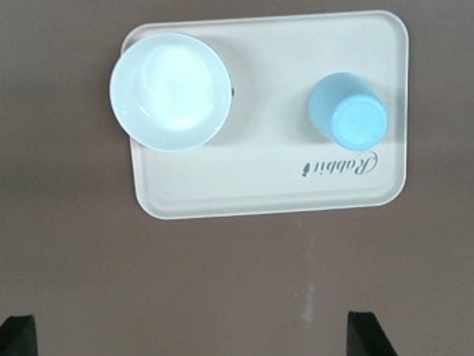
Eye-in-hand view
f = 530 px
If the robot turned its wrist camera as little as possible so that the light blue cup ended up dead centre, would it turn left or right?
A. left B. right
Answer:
B
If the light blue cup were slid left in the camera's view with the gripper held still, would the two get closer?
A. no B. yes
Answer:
B
